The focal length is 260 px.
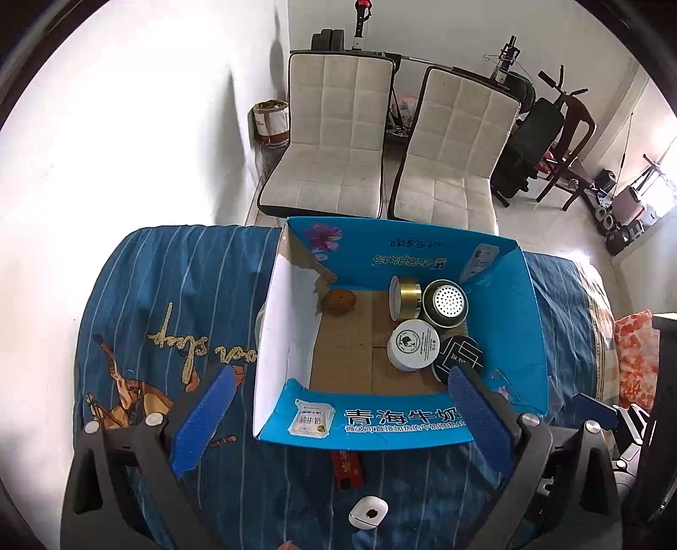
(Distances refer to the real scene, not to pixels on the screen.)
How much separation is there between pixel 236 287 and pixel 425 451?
0.376 m

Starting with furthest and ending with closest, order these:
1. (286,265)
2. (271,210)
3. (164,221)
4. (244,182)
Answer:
1. (244,182)
2. (271,210)
3. (164,221)
4. (286,265)

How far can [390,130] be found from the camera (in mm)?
1429

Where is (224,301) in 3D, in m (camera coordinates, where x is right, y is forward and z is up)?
(-0.179, 0.374, -0.021)

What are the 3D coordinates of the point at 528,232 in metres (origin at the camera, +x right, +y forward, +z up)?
(1.289, 1.414, 0.381)

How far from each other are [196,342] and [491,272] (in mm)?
460

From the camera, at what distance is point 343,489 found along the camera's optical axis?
0.915ft

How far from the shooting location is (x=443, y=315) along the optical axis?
0.323 meters

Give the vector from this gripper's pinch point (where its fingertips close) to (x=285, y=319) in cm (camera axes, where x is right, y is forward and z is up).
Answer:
(-6.7, 18.0, -0.3)

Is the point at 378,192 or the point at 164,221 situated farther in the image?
the point at 378,192

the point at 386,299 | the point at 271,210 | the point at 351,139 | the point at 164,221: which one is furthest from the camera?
the point at 351,139

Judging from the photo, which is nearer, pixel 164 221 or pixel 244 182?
pixel 164 221

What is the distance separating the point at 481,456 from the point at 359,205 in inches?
31.20

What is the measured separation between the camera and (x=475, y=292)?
0.373 meters

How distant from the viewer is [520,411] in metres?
0.244

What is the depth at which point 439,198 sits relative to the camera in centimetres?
89.3

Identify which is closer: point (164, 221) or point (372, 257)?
point (372, 257)

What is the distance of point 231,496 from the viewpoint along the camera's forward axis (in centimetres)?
25.9

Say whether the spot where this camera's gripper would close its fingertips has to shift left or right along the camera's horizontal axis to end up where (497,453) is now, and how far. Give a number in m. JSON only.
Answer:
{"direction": "right", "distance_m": 0.052}

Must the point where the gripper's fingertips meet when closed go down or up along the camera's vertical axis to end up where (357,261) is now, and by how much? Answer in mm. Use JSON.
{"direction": "up", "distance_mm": 71}

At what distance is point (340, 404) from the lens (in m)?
0.303

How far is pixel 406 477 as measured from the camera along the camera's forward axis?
0.289 metres

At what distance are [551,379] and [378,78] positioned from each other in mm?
1046

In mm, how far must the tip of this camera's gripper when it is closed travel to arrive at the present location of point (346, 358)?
230

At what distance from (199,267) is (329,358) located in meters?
0.263

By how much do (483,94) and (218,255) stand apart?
104.4 cm

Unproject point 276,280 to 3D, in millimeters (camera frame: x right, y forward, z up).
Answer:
(-71, 284, 8)
